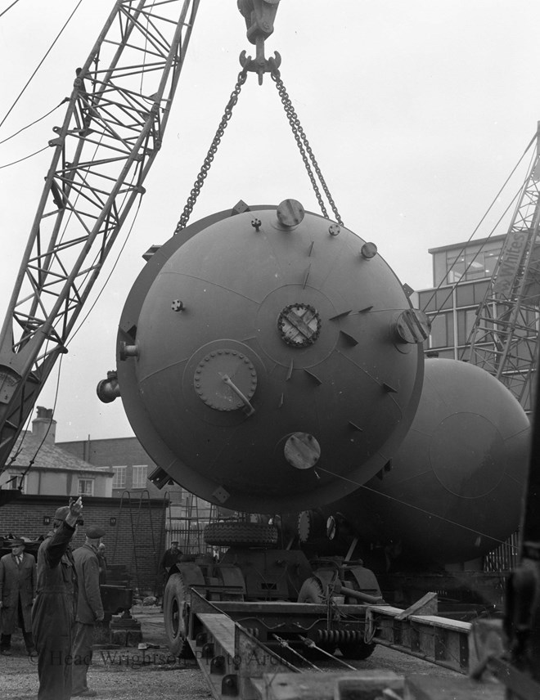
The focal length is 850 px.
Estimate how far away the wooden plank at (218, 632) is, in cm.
591.8
